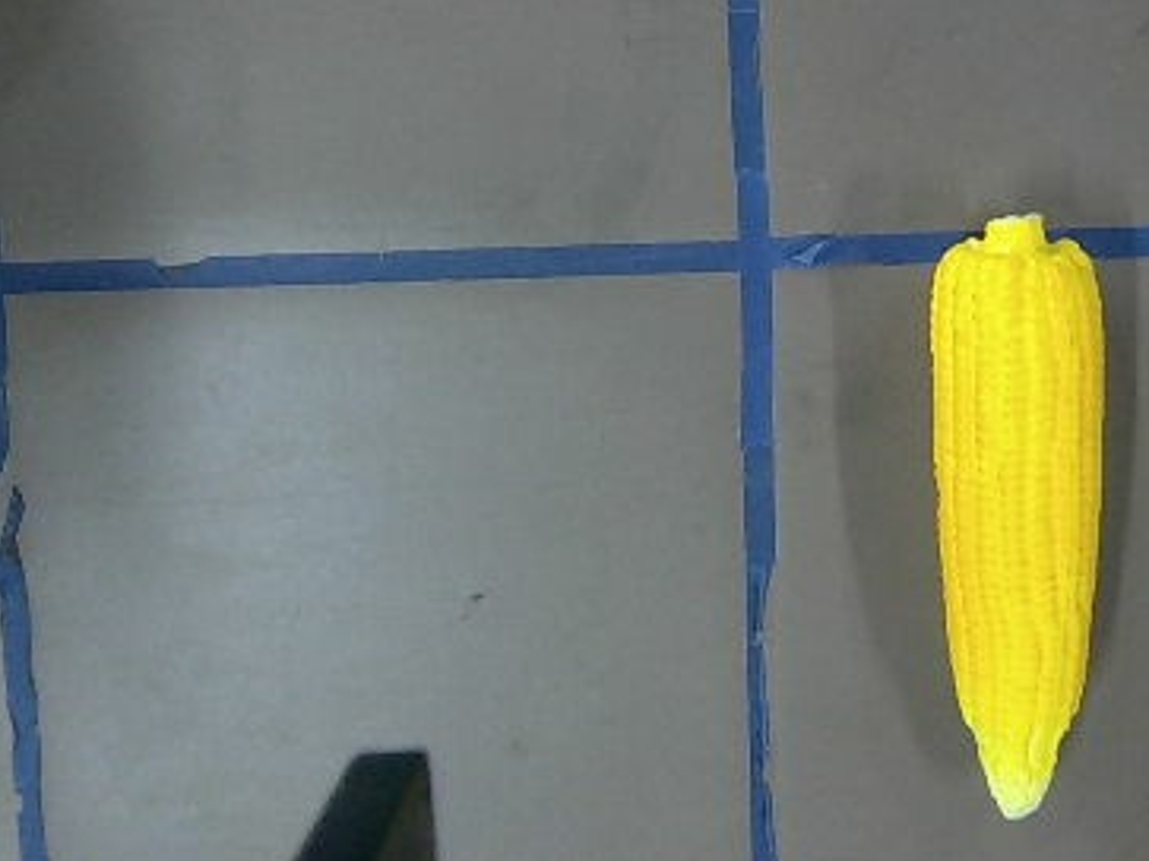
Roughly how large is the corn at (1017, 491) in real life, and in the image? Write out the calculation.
True size: about 18.9 cm
Endpoints: (1017, 216), (1017, 818)
Size in the image = 818 - 216 = 602 px
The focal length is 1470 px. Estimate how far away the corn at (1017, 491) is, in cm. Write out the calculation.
Distance = focal length * true size / size in the image = 1470 * 18.9 / 602 = 46.2 cm
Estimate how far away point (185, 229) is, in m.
0.465
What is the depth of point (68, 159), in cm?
46.2
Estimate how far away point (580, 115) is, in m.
0.460
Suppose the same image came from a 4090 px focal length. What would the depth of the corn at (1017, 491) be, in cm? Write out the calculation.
Distance = focal length * true size / size in the image = 4090 * 18.9 / 602 = 128.4 cm
